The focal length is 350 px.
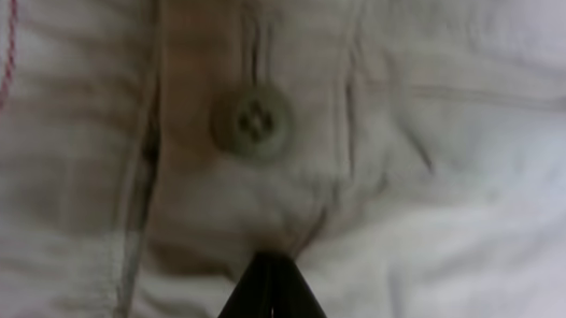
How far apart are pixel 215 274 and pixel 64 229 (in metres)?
0.043

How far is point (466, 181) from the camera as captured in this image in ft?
0.309

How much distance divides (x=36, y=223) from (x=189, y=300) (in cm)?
4.7

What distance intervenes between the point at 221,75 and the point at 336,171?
0.038 metres

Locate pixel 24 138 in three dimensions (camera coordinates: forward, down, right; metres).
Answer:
(0.086, -0.005, -0.066)

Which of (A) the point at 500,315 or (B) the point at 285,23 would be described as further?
(A) the point at 500,315

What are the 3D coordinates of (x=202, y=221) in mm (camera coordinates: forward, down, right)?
(93, 17, -21)

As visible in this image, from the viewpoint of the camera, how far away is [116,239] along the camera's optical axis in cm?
9.5

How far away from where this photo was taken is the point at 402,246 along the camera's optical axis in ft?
0.327

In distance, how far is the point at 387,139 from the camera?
9.1cm

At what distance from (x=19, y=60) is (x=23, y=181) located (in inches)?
1.22

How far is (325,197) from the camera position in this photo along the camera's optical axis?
0.093 meters

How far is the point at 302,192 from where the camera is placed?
0.303 ft

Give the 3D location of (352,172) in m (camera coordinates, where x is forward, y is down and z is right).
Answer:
(0.092, 0.003, 0.018)

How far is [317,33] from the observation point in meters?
0.085

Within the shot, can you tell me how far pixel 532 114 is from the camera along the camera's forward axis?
91mm

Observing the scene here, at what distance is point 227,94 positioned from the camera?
3.39 inches

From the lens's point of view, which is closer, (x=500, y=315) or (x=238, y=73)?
(x=238, y=73)

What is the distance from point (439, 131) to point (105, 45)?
0.282 ft

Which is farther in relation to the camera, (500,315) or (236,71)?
(500,315)

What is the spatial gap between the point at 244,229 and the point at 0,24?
0.076 meters
